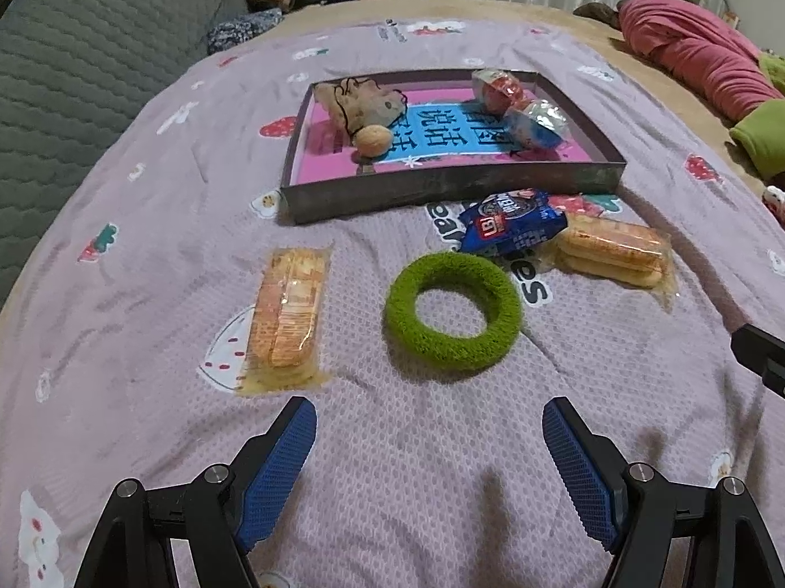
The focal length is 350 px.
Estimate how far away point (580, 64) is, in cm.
49.2
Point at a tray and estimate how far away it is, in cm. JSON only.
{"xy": [323, 184], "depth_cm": 24.3}
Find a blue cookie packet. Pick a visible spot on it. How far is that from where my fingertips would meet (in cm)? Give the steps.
Where the fingertips would meet: at (431, 399), depth ~ 13.1 cm
Blue cookie packet: at (505, 222), depth ~ 21.3 cm
Ahead = object depth - fingertip depth = 21.3 - 13.1 = 8.2 cm
Right of the fingertips ~ 4.6 cm
Down from the fingertips ~ -8.9 cm
Distance = sqrt(ahead**2 + right**2 + down**2) = sqrt(8.2**2 + 4.6**2 + (-8.9)**2) = 12.9 cm
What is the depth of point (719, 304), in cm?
20.1
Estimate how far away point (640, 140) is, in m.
0.346
